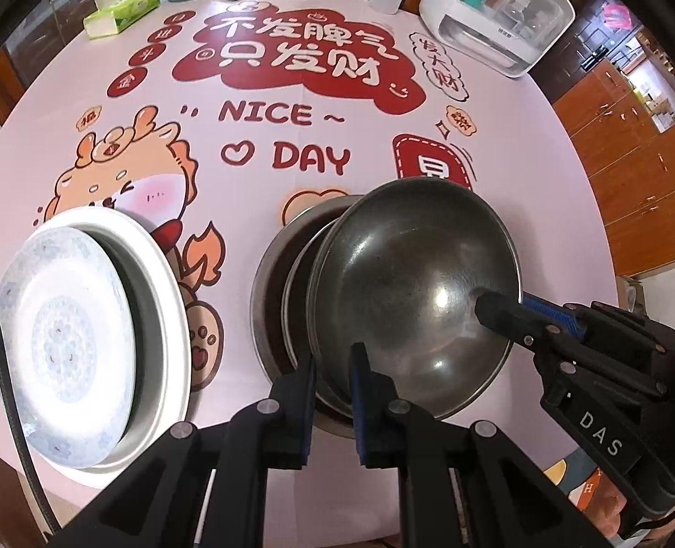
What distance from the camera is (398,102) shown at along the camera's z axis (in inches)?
11.36

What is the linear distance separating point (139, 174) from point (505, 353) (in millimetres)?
302

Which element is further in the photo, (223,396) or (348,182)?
(348,182)

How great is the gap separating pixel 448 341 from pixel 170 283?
0.571 ft

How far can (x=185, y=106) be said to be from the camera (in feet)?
0.72

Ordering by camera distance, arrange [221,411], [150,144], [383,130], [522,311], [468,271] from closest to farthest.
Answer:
[522,311]
[468,271]
[221,411]
[150,144]
[383,130]

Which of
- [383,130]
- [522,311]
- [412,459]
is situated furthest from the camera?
[383,130]

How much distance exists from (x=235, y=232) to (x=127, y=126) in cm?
18.2

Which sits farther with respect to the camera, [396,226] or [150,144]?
[150,144]

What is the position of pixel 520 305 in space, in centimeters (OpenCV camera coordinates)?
(8.9, 1.5, 11.6)

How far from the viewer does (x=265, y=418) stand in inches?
2.80

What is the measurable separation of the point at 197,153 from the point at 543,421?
18.49 inches

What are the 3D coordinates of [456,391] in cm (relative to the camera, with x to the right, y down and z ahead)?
(6.3, 6.1, 13.0)

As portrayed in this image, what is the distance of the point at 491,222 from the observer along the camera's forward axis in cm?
13.1

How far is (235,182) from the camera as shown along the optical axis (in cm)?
21.2

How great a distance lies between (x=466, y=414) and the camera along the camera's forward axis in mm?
212

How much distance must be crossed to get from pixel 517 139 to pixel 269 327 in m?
0.46

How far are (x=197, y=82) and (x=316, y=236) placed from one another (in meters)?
0.25

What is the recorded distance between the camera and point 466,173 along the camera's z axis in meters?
0.28

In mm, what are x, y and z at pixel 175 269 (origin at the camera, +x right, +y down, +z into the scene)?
(-119, -4, 184)

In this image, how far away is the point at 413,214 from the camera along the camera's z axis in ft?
0.44

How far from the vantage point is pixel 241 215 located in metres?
0.21

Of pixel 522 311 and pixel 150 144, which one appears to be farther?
pixel 150 144
